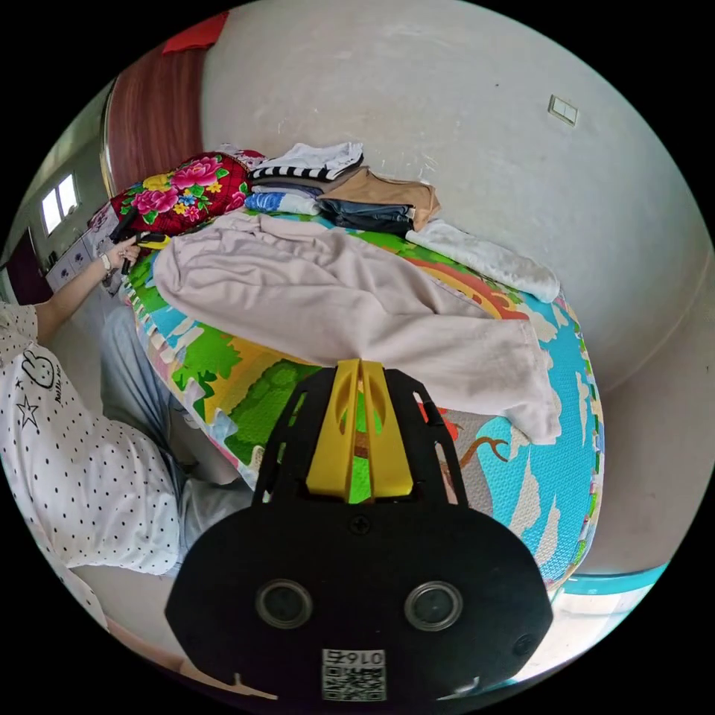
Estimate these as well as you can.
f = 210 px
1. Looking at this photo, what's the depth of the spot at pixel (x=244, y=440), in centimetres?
29.5
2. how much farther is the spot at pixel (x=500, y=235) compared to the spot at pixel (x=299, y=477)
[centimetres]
83.6
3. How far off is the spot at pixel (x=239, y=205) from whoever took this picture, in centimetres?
100.6
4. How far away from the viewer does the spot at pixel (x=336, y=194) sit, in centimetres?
76.1
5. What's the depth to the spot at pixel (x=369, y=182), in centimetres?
87.5
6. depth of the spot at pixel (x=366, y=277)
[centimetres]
53.1
